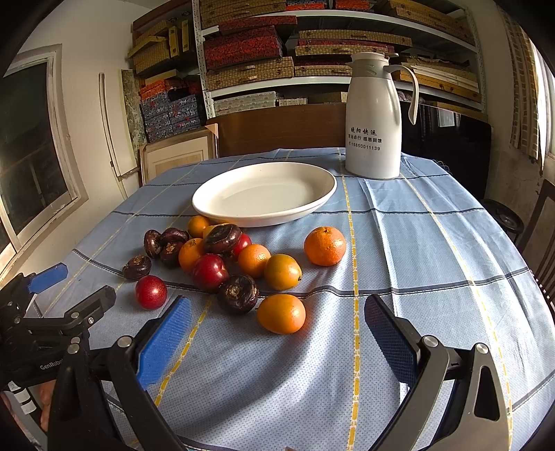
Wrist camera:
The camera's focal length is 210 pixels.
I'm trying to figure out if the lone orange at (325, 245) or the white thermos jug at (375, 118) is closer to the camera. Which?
The lone orange.
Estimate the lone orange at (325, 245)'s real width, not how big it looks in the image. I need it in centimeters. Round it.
About 5 centimeters.
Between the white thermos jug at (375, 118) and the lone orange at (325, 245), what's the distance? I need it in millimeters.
About 331 millimeters.
